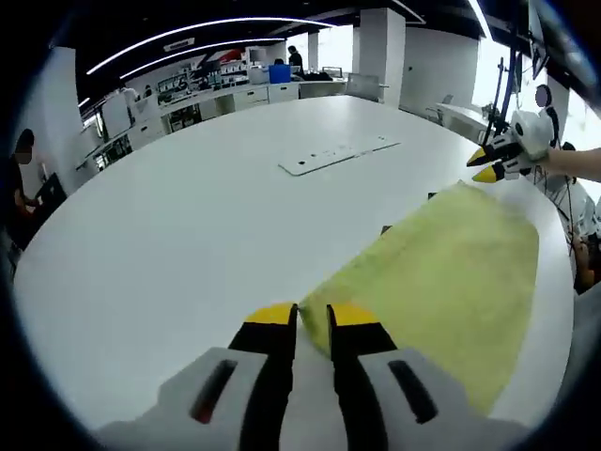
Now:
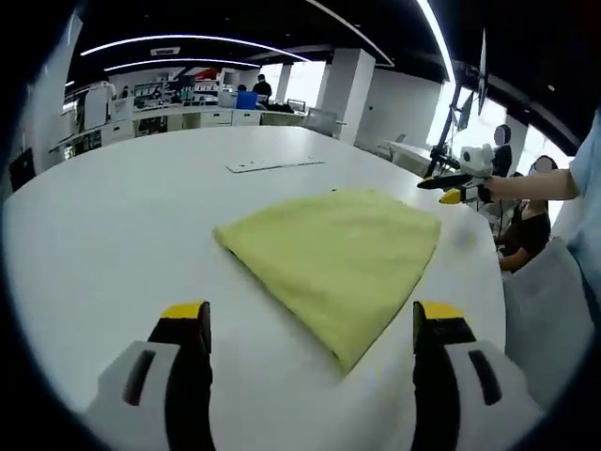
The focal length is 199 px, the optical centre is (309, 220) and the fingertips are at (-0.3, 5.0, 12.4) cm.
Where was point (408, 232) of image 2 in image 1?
[515, 255]
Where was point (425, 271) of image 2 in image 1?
[531, 314]
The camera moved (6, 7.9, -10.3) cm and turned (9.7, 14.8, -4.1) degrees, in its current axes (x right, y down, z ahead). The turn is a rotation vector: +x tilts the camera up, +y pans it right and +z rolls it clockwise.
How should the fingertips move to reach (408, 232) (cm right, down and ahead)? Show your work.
Same point in image 1: (515, 255)
Lens distortion: too large to triangulate
Estimated depth ≈ 32.2 cm
Right of the camera ≈ 17.7 cm
Down from the camera ≈ 2.1 cm
From the fingertips = (right, down, depth) - fingertips = (17.7, 2.1, 32.2) - (-0.3, 5.0, 12.4) = (18.0, -2.9, 19.8) cm
Between the fingers? no
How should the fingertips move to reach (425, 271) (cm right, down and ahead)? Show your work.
Same point in image 1: (531, 314)
Lens distortion: too large to triangulate
Estimated depth ≈ 24.3 cm
Right of the camera ≈ 16.7 cm
Down from the camera ≈ 7.2 cm
From the fingertips = (right, down, depth) - fingertips = (16.7, 7.2, 24.3) - (-0.3, 5.0, 12.4) = (17.0, 2.2, 11.9) cm
Between the fingers? no
